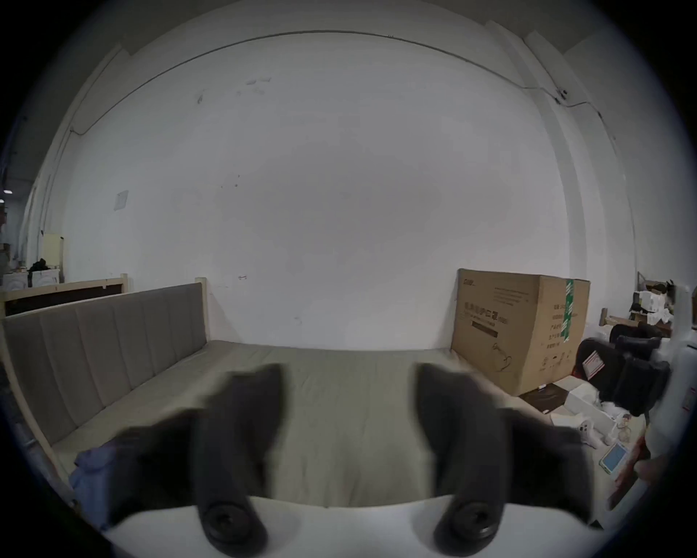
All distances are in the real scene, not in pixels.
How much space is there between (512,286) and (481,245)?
0.524 m

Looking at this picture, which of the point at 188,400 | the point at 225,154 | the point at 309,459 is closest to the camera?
the point at 309,459

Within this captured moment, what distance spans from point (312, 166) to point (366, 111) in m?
0.526

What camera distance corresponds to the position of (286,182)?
3.424ft

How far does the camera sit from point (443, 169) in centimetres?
107.1

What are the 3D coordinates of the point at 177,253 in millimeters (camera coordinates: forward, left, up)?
(1029, 1105, 174)

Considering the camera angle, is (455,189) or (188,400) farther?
(455,189)

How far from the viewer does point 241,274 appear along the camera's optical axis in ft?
3.507

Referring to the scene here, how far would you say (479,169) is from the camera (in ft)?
3.526

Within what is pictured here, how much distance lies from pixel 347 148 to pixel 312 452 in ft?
4.471

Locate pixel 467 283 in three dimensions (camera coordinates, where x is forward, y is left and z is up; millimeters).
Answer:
(1058, -674, -18)

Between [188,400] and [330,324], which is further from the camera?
[330,324]

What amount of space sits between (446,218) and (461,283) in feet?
1.299

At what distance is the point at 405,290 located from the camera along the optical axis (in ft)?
3.686

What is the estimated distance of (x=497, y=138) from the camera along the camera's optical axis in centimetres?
104.5

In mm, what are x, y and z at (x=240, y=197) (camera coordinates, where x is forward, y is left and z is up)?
(1035, 630, 480)

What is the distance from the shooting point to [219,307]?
107.3 cm

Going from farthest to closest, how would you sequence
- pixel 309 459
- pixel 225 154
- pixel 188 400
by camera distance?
1. pixel 225 154
2. pixel 188 400
3. pixel 309 459

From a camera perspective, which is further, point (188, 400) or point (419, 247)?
point (419, 247)

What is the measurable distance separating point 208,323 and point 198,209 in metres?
0.718

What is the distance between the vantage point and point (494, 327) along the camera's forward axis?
78.4cm

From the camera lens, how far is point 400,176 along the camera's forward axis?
3.502 ft

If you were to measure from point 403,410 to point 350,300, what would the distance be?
641mm
